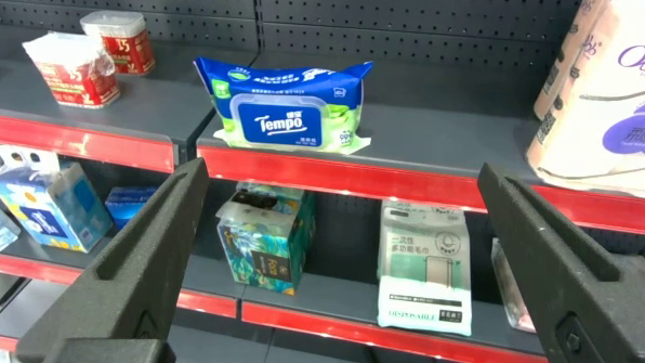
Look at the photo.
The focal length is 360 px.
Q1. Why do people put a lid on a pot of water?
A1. A lid traps heat so the water boils faster.

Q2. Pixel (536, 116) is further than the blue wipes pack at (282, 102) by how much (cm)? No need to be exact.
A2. 13

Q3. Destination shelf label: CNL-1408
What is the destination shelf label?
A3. The destination shelf label is CNL-1408.

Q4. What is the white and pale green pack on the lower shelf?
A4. It appears to be a pack of disposable towels.

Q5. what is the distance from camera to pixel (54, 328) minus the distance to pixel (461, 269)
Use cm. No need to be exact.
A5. -62

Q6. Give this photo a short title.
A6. Gripper facing stocked store shelves

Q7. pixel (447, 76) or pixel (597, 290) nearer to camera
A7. pixel (597, 290)

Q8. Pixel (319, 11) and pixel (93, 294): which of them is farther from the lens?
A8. pixel (319, 11)

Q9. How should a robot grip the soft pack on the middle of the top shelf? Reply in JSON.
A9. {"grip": "gentle pinch across the body", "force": "low", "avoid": "squeezing hard or tearing the film"}

